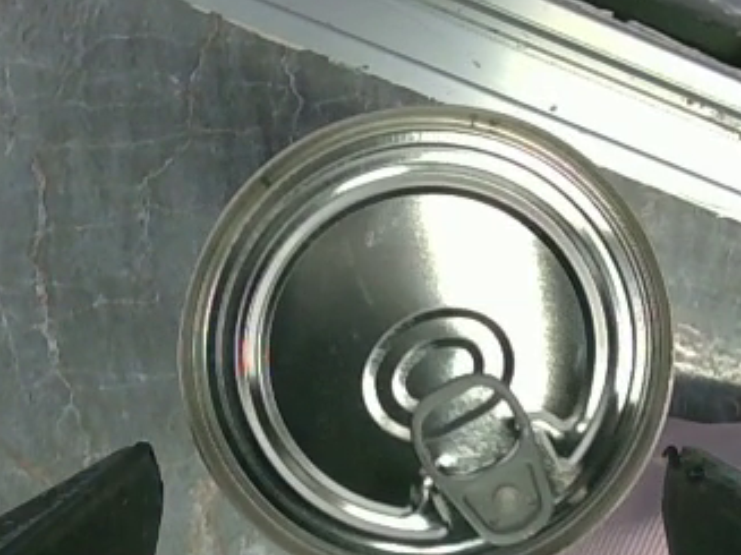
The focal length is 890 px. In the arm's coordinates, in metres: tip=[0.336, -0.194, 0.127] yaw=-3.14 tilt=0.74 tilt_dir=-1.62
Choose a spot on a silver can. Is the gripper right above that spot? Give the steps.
Silver can: at (427, 343)
Spot straight below the gripper: (406, 466)
Gap right in the image ≈ 0.003 m
Gap up in the image ≈ 0.022 m
Image right, in the arm's axes = (cos(yaw), sin(yaw)) = (cos(-3.14), sin(-3.14)) = (-1.000, -0.002)
Image up, in the arm's axes = (-sin(yaw), cos(yaw)) = (0.002, -1.000)
Move = gap right × image right + gap up × image up = 0.003 × (-1.000, -0.002) + 0.022 × (0.002, -1.000) = (-0.003, -0.022) m
Target = tip + move = (0.336, -0.194) + (-0.003, -0.022) = (0.333, -0.216) m
Length of the move = √((-0.003)² + (-0.022)²) = 0.022 m
Lined up (within 0.02 m)? 0.022 ≥ 0.02, so no
